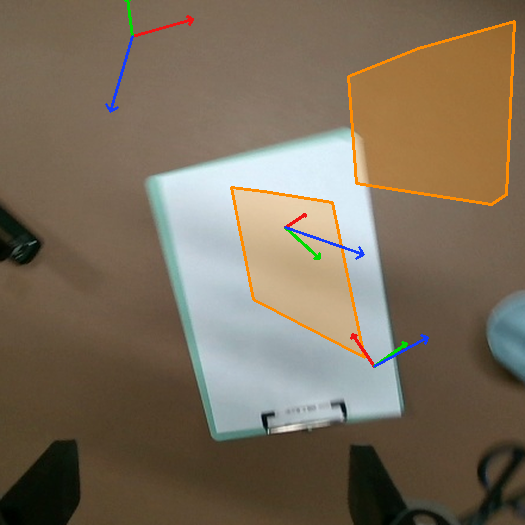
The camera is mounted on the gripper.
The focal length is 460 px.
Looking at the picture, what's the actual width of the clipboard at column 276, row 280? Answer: 22.2cm
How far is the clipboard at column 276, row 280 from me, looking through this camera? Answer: 49.4cm
